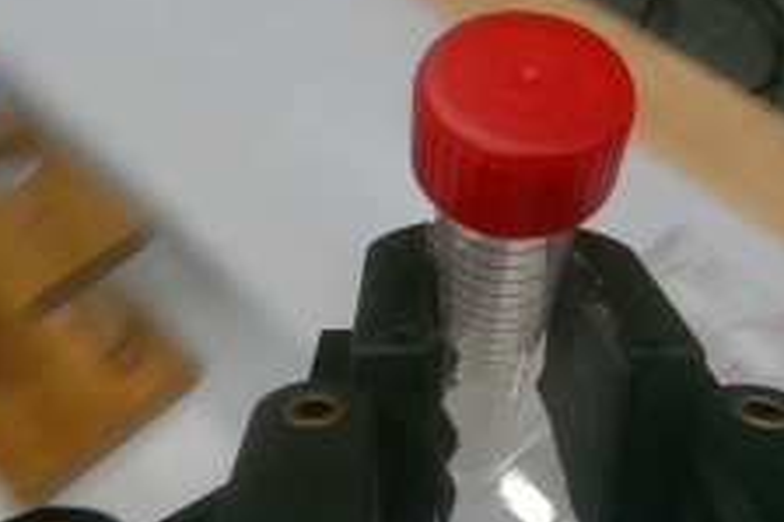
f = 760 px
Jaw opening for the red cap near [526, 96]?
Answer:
1.6 centimeters
